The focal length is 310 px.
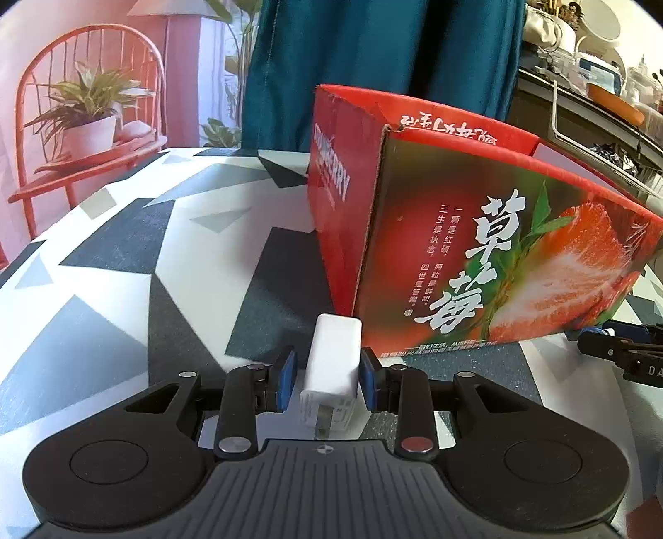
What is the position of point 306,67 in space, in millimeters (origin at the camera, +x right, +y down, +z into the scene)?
(-28, -314, 379)

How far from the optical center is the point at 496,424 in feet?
0.199

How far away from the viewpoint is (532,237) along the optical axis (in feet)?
0.426

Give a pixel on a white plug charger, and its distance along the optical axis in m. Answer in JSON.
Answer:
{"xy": [336, 357], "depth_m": 0.124}

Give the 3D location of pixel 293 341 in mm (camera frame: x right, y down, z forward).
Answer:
(-19, 35, 180)

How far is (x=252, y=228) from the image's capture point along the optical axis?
27.2 cm

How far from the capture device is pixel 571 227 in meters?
0.129

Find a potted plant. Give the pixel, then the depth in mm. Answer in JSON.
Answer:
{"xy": [83, 125], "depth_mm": 476}

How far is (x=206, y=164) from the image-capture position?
1.307ft

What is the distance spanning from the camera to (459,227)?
0.122 m

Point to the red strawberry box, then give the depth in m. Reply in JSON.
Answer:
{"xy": [477, 257], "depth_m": 0.133}

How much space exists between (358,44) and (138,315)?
42.5 cm

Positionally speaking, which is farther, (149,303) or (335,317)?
(149,303)

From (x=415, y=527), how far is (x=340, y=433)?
0.107 m

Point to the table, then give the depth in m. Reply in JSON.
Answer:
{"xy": [124, 249], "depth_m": 0.229}

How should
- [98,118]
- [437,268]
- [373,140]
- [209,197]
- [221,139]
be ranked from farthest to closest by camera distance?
[221,139] → [98,118] → [209,197] → [437,268] → [373,140]

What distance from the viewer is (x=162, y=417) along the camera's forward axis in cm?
6.4

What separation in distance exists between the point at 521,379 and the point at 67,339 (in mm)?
304

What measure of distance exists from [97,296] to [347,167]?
19.5 centimetres

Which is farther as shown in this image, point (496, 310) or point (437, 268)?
point (496, 310)

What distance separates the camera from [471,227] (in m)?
0.122
